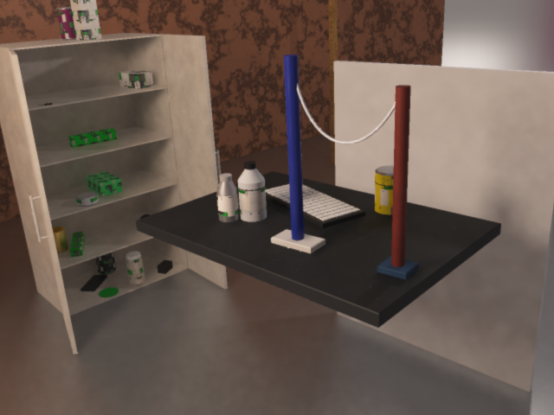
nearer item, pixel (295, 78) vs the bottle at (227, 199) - Pixel (295, 78).
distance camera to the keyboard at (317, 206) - 1.46 metres.
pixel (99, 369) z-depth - 2.02 metres.
